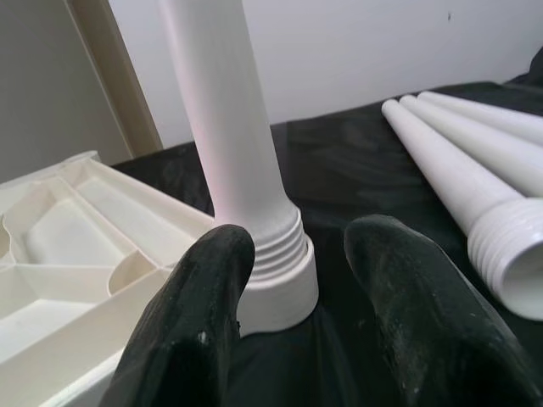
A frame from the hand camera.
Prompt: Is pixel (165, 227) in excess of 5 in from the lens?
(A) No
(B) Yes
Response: B

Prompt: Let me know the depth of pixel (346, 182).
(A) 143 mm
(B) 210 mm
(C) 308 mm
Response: C

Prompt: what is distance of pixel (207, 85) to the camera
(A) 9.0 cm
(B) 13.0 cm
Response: B

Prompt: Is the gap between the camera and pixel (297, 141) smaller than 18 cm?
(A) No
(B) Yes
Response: A

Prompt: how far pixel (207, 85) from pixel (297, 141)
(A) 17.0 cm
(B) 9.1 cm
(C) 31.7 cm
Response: C

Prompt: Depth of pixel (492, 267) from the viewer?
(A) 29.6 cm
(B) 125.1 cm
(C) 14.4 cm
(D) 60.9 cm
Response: C

